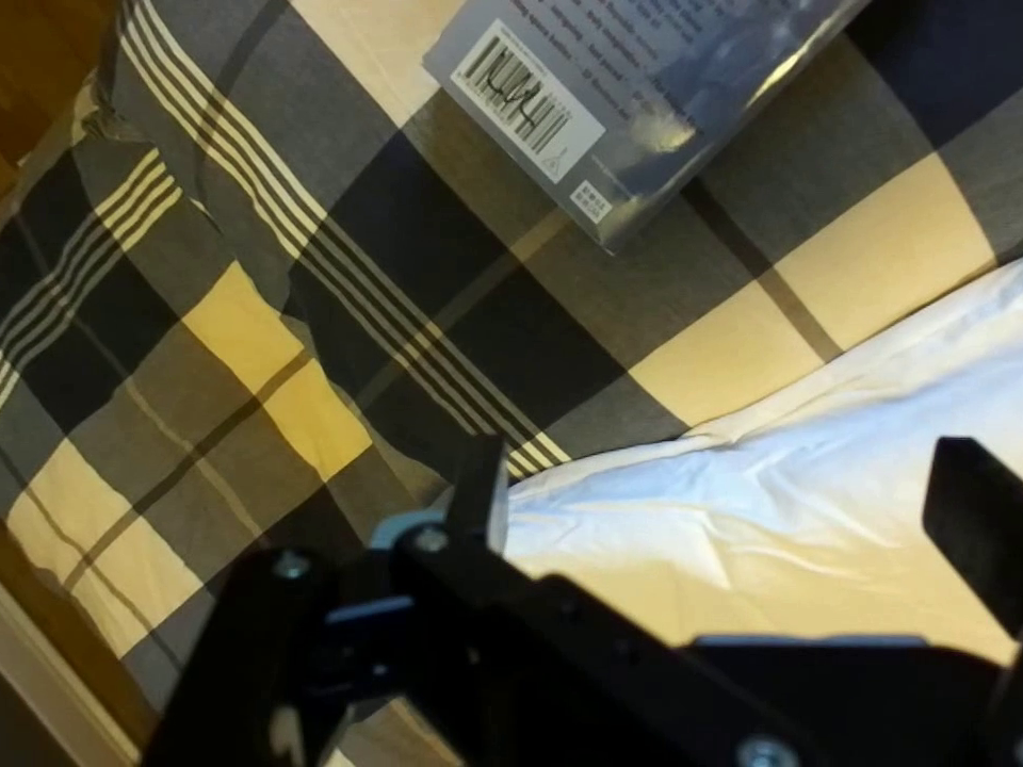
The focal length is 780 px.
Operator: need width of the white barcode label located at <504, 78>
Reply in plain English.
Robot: To fit around the white barcode label located at <504, 78>, the fingers should spread 2.8 centimeters.
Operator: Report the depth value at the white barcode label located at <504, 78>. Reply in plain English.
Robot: The white barcode label located at <504, 78> sits 29.8 centimeters from the camera.
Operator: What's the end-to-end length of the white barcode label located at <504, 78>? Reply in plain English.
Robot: The estimate for the length of the white barcode label located at <504, 78> is 5.8 centimeters.
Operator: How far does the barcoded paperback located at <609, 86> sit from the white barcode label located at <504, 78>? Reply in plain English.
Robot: The 3D distance between the white barcode label located at <504, 78> and the barcoded paperback located at <609, 86> comes to 4.0 centimeters.
